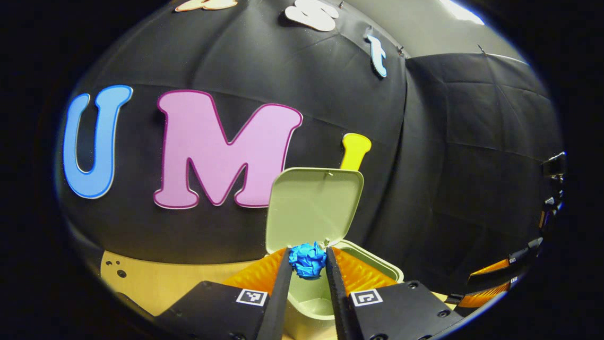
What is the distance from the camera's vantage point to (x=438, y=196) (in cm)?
61.5

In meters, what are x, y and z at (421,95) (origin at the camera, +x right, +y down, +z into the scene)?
(0.696, -0.501, 0.725)

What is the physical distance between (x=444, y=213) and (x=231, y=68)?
40.05 inches

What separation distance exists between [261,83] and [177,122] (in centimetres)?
22.4

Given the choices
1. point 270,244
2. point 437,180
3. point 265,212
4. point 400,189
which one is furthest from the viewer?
point 400,189

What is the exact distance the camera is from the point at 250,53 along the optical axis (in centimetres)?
32.1

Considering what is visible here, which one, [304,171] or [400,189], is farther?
[400,189]

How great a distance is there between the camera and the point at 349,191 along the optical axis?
0.332m

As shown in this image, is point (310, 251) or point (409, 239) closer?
point (310, 251)

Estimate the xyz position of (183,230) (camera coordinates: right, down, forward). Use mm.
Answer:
(-307, 173, 335)

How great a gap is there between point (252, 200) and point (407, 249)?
81.6 cm

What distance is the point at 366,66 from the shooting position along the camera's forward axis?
55.2 centimetres

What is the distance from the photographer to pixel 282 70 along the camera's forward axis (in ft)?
1.248

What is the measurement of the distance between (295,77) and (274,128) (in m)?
0.175

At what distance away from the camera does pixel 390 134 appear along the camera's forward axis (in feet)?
2.406

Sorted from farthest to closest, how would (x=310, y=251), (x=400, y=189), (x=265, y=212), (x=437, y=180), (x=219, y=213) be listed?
1. (x=400, y=189)
2. (x=437, y=180)
3. (x=265, y=212)
4. (x=219, y=213)
5. (x=310, y=251)

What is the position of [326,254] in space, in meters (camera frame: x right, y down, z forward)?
(0.020, 0.082, 0.127)

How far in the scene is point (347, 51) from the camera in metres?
0.479

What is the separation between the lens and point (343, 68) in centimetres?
48.6

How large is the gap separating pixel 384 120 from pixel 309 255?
752 mm

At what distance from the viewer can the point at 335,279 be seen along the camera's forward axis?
8.5 cm

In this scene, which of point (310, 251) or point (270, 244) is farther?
point (270, 244)

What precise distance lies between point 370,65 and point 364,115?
0.286m
